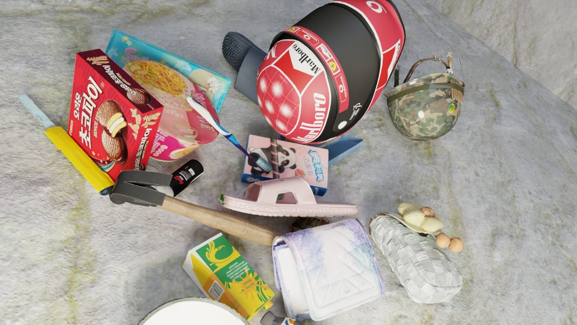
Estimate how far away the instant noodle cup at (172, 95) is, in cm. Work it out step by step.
Endpoints: (144, 59), (175, 160)
Real size ~ 17.4 cm
Size in pixels = sqrt((175 - 144)**2 + (160 - 59)**2) = 106 px
Focal length ~ 410 px
Depth = focal length * real size / size in pixels = 410 * 17.4 / 106 = 67.3 cm
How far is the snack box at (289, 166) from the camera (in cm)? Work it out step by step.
Endpoints: (245, 159), (328, 174)
Real size ~ 15.3 cm
Size in pixels = sqrt((328 - 245)**2 + (174 - 159)**2) = 84 px
Depth = focal length * real size / size in pixels = 410 * 15.3 / 84 = 74.7 cm
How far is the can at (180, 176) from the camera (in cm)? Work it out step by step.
Endpoints: (160, 192), (201, 164)
Real size ~ 8.0 cm
Size in pixels = sqrt((201 - 160)**2 + (192 - 164)**2) = 50 px
Depth = focal length * real size / size in pixels = 410 * 8.0 / 50 = 65.6 cm
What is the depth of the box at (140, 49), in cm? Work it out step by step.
Endpoints: (108, 42), (225, 96)
Real size ~ 25.5 cm
Size in pixels = sqrt((225 - 108)**2 + (96 - 42)**2) = 129 px
Depth = focal length * real size / size in pixels = 410 * 25.5 / 129 = 81.0 cm
